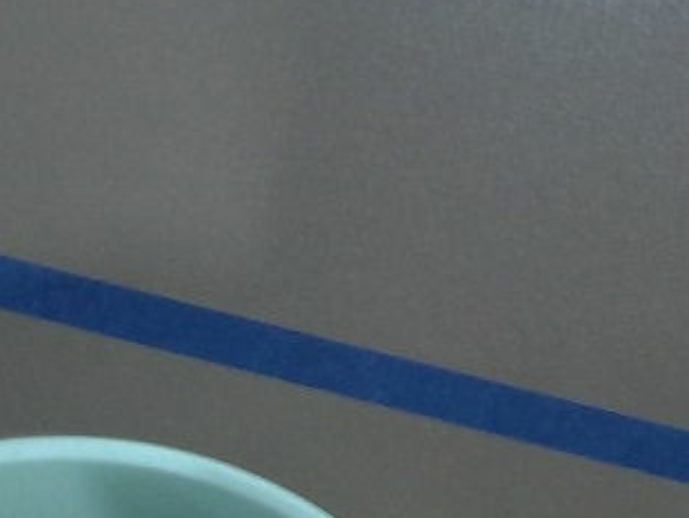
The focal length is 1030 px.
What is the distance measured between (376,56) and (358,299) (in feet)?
0.157

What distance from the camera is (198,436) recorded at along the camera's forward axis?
0.204 metres

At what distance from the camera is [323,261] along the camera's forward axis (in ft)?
0.672

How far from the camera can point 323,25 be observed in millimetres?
206

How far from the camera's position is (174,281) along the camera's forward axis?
0.680ft

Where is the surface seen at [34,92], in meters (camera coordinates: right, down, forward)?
(-0.060, -0.032, 0.209)

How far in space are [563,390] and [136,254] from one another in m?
0.089

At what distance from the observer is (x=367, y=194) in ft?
0.668

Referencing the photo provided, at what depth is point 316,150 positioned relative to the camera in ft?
0.672

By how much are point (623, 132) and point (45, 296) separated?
11.9cm

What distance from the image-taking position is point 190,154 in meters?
0.206

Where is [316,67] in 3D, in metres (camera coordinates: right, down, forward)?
(-0.005, -0.037, 0.205)

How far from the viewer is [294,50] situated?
206mm

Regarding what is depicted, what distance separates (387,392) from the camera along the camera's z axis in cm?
20.3

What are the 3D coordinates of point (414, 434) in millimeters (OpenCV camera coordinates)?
(14, 35, 201)

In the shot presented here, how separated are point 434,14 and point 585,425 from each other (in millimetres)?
87

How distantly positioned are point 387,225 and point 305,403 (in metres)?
0.039

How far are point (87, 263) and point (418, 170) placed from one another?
0.068 meters
